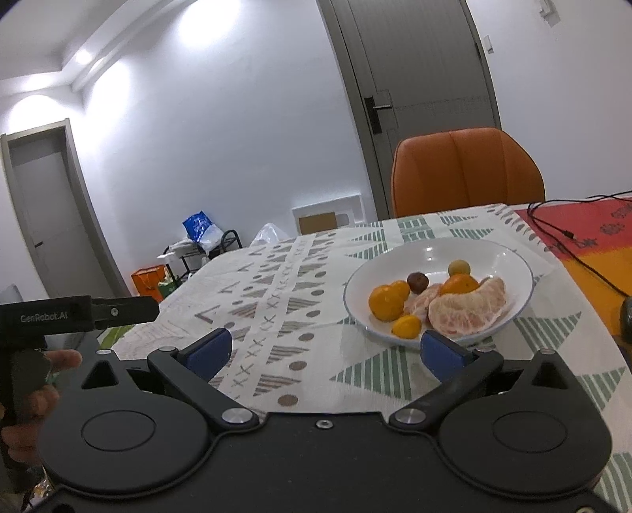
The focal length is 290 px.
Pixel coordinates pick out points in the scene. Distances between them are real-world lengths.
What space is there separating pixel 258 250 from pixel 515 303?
551 millimetres

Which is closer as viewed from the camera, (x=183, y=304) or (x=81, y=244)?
(x=183, y=304)

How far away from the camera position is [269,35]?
144.0cm

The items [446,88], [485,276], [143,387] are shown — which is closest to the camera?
[143,387]

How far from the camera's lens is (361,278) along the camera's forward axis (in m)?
0.35

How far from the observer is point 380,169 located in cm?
170.6

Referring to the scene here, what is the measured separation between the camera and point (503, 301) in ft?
0.80

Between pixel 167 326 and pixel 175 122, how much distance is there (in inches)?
76.91

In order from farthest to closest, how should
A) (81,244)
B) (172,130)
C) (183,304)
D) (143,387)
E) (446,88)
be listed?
1. (81,244)
2. (172,130)
3. (446,88)
4. (183,304)
5. (143,387)

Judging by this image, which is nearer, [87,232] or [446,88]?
[446,88]

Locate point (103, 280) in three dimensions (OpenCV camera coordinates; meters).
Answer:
(-2.132, 0.194, 2.251)

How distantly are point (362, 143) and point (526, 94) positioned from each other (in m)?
1.00

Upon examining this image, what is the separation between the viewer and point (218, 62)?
1559 millimetres

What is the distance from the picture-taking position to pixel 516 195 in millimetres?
715

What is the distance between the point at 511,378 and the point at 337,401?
7.28 inches

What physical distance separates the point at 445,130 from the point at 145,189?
228.0 centimetres

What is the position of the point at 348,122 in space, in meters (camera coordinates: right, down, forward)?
(0.140, -0.828, 1.623)

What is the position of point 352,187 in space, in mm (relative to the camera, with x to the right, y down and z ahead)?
(173, -456, 1792)

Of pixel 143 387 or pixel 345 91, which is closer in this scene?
pixel 143 387

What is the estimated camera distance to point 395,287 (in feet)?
1.06

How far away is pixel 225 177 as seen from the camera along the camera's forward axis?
1921 millimetres

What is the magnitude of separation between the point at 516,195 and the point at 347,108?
1.21m

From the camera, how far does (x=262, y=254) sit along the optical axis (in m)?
0.64
